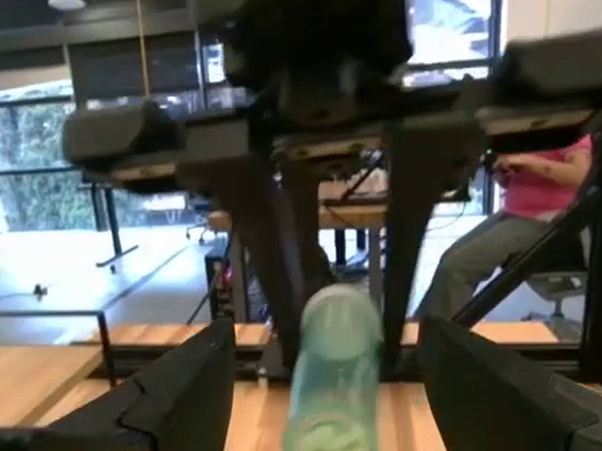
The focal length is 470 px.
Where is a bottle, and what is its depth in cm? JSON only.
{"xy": [330, 427], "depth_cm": 13.7}
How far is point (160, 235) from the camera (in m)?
4.600
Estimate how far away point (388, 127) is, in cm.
14.6
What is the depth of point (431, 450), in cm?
47.4
